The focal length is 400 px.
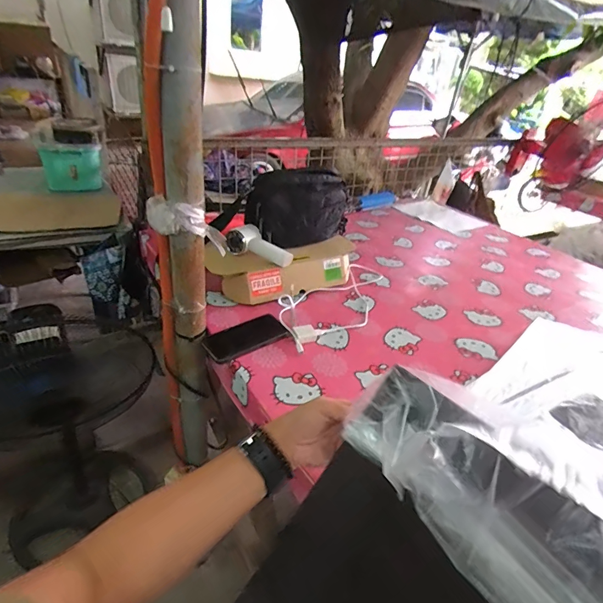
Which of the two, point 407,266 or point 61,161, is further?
point 61,161

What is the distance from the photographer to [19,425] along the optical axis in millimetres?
846

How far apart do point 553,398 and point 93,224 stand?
1.446 m

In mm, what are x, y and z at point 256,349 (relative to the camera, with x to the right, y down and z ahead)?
(-85, 90, 750)

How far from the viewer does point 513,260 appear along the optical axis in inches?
49.48

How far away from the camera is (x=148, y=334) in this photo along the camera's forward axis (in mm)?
1358

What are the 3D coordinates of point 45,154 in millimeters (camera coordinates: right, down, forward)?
(-1044, -600, 1636)

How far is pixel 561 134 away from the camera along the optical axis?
1756mm

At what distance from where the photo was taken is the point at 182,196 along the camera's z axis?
61.4 cm

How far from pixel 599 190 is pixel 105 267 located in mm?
2332

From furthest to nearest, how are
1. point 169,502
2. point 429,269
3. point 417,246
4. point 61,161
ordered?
point 61,161, point 417,246, point 429,269, point 169,502

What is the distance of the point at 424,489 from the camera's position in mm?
337

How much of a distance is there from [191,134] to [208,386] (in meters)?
0.507

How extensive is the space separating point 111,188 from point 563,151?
204.2cm

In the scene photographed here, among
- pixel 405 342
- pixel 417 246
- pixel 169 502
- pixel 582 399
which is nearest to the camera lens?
pixel 169 502

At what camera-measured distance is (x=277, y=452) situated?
1.361 feet

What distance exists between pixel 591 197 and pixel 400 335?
184.5 cm

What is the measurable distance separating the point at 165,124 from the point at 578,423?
75.7 cm

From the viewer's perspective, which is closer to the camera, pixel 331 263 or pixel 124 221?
pixel 331 263

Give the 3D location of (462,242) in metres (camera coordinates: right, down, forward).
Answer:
(0.547, -0.200, 1.359)

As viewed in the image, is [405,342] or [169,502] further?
[405,342]

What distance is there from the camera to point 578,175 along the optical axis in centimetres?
191.2

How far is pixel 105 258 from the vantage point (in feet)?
3.950
